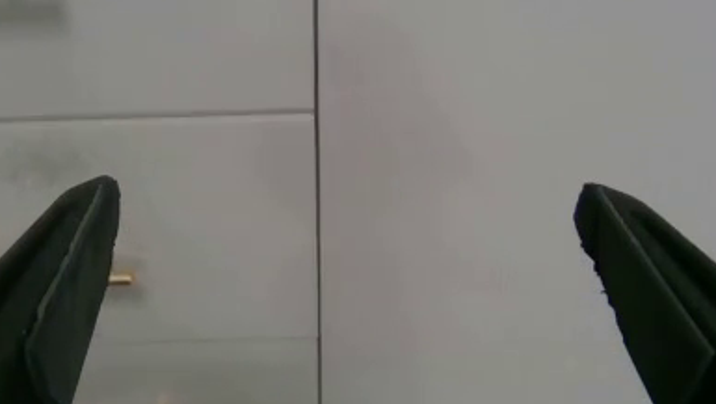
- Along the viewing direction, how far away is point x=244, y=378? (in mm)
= 536
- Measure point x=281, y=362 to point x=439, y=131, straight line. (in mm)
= 268
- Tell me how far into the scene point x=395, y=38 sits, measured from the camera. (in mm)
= 314
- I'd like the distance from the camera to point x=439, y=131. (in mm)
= 361
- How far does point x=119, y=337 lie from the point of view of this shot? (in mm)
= 477
